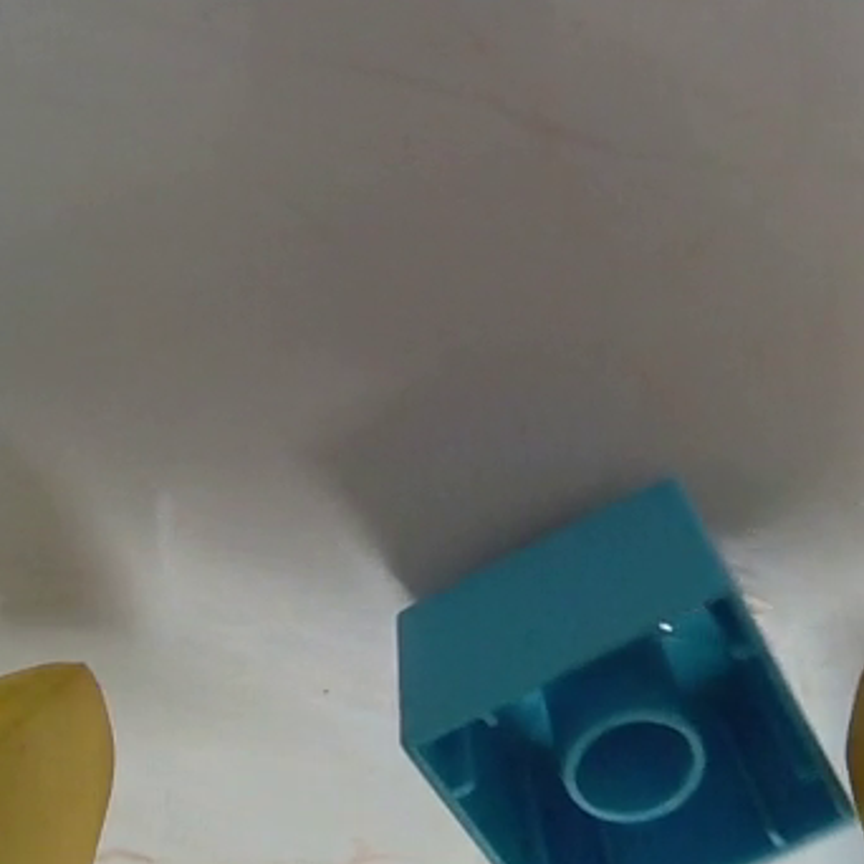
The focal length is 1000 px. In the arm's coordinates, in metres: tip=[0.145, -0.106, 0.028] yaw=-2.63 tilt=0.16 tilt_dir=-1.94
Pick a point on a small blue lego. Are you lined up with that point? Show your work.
Small blue lego: at (625, 738)
Spot straight below the gripper: (477, 714)
Gap right in the picture ≈ 0.013 m
Gap up in the picture ≈ 0.000 m
Picture right, in the arm's axes = (cos(yaw), sin(yaw)) = (cos(-2.63), sin(-2.63)) = (-0.872, -0.490)
Picture up, in the arm's axes = (-sin(yaw), cos(yaw)) = (0.490, -0.872)
Move = gap right * picture right + gap up * picture up = 0.013 * (-0.872, -0.490) + 0.000 * (0.490, -0.872) = (-0.011, -0.006) m
Goal = tip + move = (0.145, -0.106) + (-0.011, -0.006) = (0.134, -0.112) m
Distance to move = sqrt((-0.011)^2 + (-0.006)^2) = 0.013 m
Lined up (within 0.02 m)? 0.013 < 0.02, so yes
